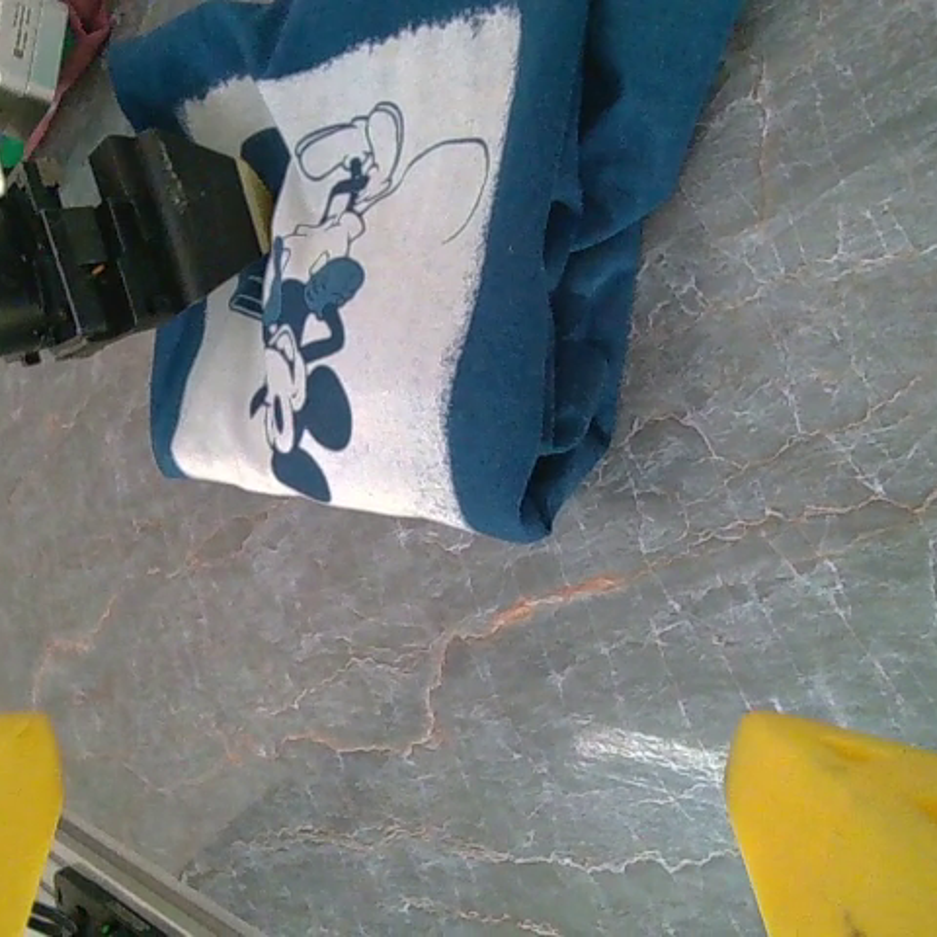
Q: Can you tell me the distance from the gripper's fingers to the cloth at 467,157? Answer in a sentence.
A: From the end effector fingertips to the cloth at 467,157 it is 164 mm.
Q: Which direction and how far sideways to align the fingertips with the navy fabric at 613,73? Answer in a sentence.
A: The horizontal offset in the image from the tool tip to the navy fabric is 58 mm right.
Q: If the hand keeps moving straight where it points, how far until the fingertips are level with the navy fabric? Answer in a sentence.
A: Counting only the direction the gripper points, the navy fabric is ahead of the jaw tips by 156 mm.
